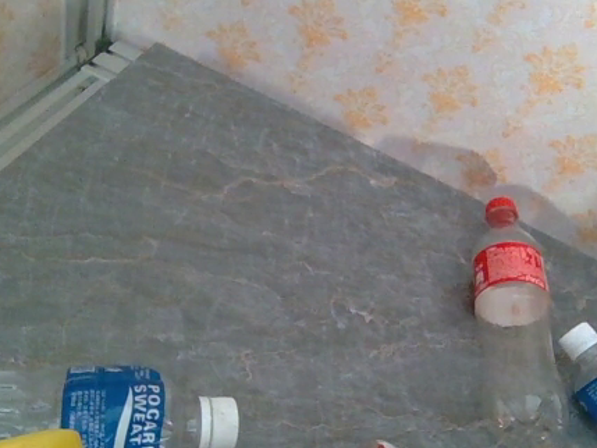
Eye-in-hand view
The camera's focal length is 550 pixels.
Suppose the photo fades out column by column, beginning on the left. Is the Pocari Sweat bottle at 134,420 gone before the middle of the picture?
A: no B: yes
B
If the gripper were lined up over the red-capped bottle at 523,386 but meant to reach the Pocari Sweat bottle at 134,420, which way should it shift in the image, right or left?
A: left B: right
A
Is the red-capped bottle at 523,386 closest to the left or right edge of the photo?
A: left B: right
B
